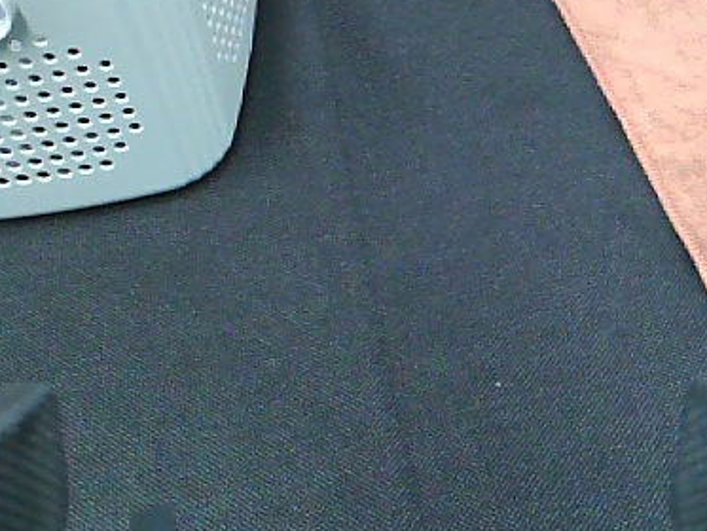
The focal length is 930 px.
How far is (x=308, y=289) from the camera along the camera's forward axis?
42.9cm

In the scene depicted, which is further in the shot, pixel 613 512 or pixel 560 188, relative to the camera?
pixel 560 188

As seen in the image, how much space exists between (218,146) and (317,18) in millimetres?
122

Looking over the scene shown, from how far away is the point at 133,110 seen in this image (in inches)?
16.63

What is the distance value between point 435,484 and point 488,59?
0.243m

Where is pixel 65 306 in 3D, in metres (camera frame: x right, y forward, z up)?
(-0.134, 0.442, -0.019)

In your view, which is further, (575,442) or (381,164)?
(381,164)

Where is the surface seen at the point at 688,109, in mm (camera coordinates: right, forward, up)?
(168, 464, 78)

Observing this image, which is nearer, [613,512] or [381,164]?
[613,512]

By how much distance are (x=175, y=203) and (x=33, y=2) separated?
0.132m

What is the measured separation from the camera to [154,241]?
45.8cm

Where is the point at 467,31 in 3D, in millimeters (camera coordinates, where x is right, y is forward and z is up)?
(64, 519, 132)

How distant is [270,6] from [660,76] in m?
0.230

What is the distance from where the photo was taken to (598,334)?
0.398m

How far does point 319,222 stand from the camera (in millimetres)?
451

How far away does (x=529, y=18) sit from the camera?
1.703ft

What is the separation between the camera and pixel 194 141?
453 millimetres

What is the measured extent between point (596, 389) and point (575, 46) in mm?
208

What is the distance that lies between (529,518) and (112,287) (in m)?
0.217

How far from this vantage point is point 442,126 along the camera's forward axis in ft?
1.571

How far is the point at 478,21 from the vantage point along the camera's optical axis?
0.523m
